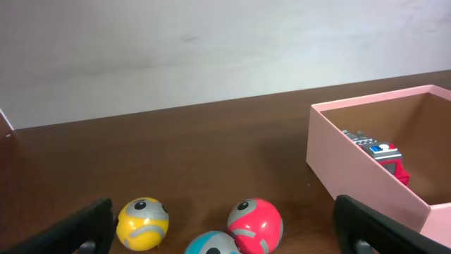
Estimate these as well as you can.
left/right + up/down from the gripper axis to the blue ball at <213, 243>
0.4 inches left, 4.3 inches down
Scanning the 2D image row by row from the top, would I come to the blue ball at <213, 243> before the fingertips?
no
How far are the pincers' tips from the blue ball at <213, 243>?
5.1 inches
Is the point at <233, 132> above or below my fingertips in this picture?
above
